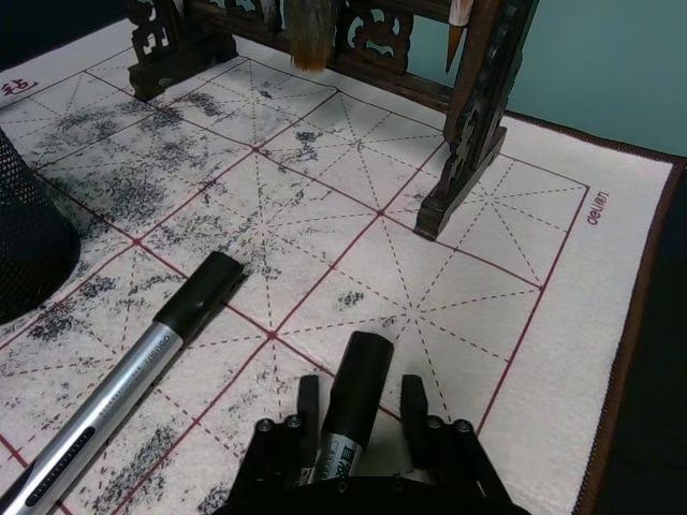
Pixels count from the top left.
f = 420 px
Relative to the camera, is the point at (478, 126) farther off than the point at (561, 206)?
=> no
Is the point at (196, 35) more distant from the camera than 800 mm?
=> no
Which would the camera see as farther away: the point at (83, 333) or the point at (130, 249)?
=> The point at (130, 249) lies farther out.
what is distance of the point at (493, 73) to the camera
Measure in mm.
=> The point at (493, 73) sits about 194 mm away.
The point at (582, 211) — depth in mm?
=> It's roughly 255 mm from the lens.
